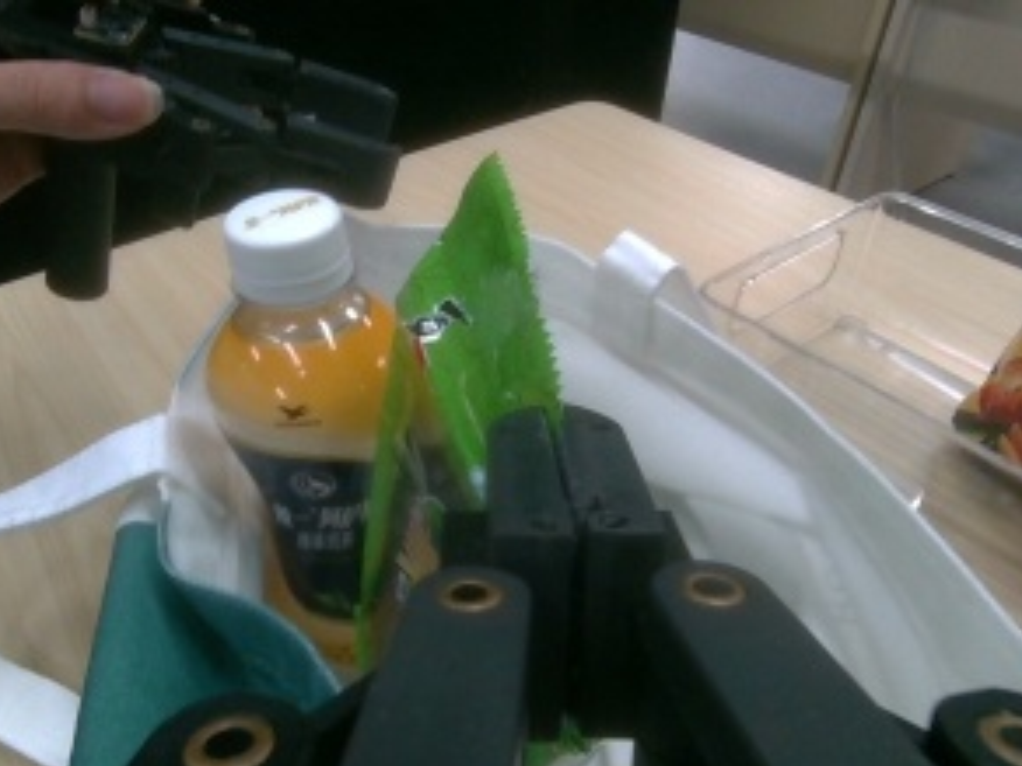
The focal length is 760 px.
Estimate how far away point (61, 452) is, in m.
0.370
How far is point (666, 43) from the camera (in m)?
1.349
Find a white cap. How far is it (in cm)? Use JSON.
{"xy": [281, 239], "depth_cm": 18.0}
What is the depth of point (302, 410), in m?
0.197
